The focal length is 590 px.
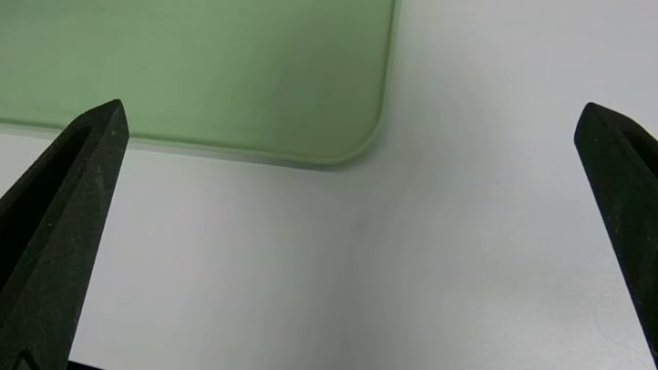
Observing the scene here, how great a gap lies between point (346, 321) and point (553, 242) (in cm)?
11.7

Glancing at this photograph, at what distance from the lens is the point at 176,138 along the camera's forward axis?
373 mm

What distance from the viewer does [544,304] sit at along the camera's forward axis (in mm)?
311

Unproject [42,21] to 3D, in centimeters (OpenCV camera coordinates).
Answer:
(-20.8, -11.9, 41.1)

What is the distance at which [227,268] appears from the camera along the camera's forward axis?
35.6cm

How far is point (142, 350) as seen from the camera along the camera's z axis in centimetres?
36.4

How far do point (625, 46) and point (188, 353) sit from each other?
0.299 metres

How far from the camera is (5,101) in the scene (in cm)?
41.1

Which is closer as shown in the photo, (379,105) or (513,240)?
(513,240)

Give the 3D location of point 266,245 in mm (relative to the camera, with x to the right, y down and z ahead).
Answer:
(-37, 35, 351)

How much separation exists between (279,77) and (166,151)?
0.088 meters

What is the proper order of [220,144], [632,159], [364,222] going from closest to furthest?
[632,159] < [364,222] < [220,144]

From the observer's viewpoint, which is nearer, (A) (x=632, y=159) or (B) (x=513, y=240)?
(A) (x=632, y=159)

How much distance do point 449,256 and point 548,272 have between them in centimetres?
5.0

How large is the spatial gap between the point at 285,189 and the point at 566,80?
16.7cm

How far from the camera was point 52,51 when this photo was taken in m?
0.406

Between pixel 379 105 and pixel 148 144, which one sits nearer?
pixel 379 105

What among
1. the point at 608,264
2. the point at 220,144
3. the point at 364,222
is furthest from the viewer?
the point at 220,144

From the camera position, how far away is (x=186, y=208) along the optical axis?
367mm

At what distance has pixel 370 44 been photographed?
0.348 meters

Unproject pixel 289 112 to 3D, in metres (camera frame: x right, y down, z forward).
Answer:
(-0.024, -0.044, 0.356)

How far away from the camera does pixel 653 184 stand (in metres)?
0.094

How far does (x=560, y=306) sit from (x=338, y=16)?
20.3 centimetres
